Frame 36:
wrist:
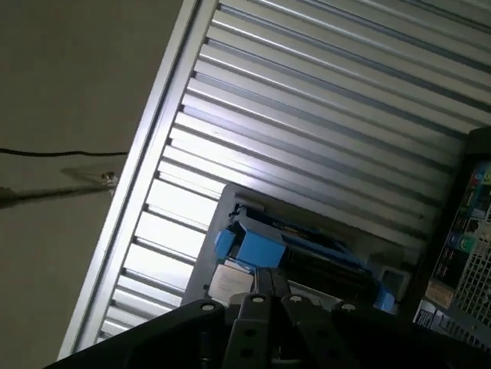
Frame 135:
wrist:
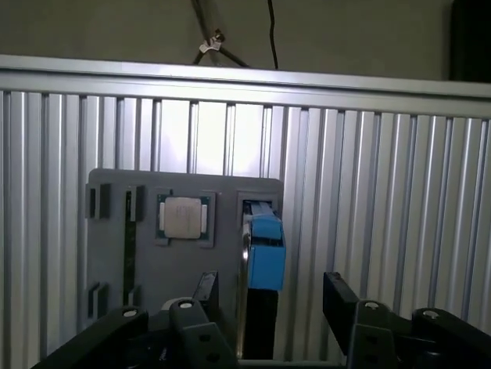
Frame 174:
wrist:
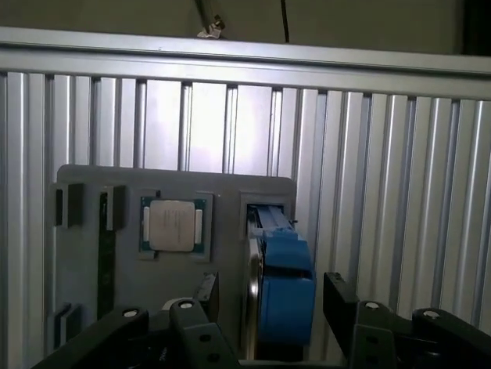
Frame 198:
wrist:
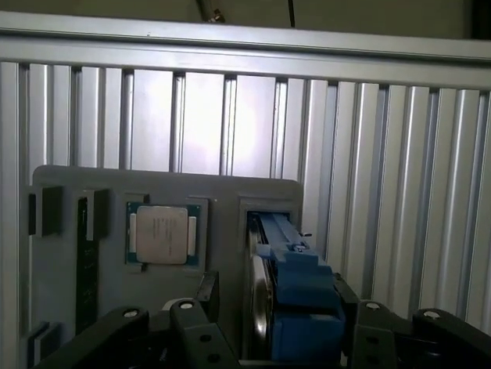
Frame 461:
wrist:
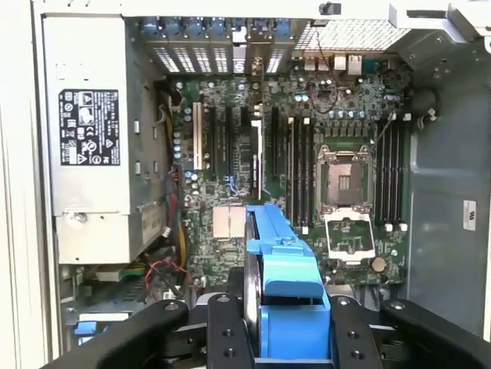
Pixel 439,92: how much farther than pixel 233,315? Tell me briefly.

That's about 10.1 inches.

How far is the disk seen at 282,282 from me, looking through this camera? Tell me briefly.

It's about 4.0 inches away.

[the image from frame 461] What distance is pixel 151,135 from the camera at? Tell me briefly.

Roughly 13.2 inches.

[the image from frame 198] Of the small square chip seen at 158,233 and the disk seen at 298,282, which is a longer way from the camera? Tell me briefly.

The small square chip is the farther one.

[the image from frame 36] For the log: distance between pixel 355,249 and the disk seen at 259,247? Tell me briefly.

Best guess: 7.6 inches.

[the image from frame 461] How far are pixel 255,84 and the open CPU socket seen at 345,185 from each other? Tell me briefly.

Just about 7.1 inches.

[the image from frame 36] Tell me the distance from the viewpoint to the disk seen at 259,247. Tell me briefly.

About 7.5 inches.

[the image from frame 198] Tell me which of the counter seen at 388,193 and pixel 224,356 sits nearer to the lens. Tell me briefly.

The closer one is pixel 224,356.

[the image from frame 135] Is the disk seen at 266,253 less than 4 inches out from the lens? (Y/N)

N

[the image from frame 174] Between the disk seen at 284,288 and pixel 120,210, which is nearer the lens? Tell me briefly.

The disk seen at 284,288, I think.

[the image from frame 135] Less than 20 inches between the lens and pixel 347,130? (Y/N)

Y

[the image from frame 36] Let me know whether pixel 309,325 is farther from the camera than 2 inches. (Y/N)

Y

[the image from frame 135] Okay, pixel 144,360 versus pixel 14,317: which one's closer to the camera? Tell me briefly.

Pixel 144,360 is nearer the lens.

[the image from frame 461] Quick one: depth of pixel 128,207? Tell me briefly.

About 10.5 inches from the camera.

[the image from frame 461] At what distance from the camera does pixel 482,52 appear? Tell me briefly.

About 10.9 inches from the camera.

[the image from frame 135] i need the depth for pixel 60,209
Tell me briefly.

That's 13.1 inches.

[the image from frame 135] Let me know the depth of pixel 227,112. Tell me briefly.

13.0 inches or so.

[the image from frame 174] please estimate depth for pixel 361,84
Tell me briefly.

Depth: 10.5 inches.

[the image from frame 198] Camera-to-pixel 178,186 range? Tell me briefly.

It's roughly 9.0 inches from the lens.

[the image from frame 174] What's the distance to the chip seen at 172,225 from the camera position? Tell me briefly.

Roughly 9.9 inches.

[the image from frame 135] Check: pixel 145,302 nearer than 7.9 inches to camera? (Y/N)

N

